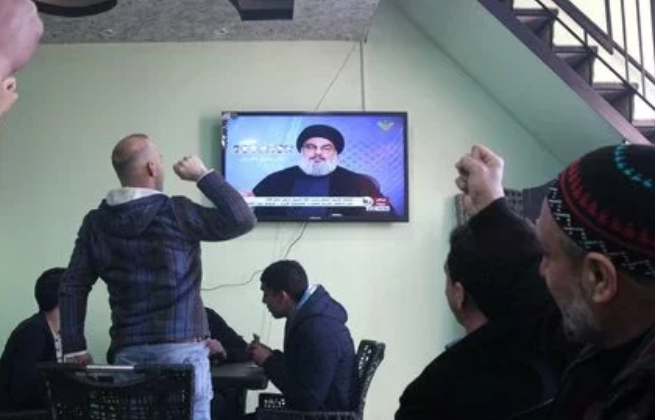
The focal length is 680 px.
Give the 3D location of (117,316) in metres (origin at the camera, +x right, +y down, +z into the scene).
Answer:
(-0.74, 0.38, 2.37)

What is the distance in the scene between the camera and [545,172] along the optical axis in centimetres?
481

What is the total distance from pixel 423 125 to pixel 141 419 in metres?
3.40

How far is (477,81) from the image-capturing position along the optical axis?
4792mm

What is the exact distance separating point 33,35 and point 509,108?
4408mm

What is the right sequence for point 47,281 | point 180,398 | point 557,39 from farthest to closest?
point 557,39 → point 47,281 → point 180,398

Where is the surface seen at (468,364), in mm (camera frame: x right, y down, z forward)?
(291, 320, 1412)

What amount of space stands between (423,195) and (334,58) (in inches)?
44.8

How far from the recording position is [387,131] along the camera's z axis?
4644 millimetres

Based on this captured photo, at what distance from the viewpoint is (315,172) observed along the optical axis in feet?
15.1

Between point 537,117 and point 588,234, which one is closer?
point 588,234

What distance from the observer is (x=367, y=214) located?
4.59 m

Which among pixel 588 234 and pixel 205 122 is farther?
pixel 205 122

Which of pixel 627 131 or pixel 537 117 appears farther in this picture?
pixel 537 117

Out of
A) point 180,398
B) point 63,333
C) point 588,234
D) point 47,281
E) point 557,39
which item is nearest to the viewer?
point 588,234

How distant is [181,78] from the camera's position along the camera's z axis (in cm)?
476

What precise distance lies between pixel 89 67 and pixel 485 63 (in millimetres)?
2715

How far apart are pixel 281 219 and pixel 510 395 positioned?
3290 mm

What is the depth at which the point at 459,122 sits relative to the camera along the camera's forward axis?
188 inches

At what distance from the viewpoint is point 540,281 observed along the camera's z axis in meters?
1.44

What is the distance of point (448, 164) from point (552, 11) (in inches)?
45.7

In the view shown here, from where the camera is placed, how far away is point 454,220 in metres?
4.68

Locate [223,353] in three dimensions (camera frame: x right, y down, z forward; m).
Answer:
(-0.54, 0.74, 3.49)
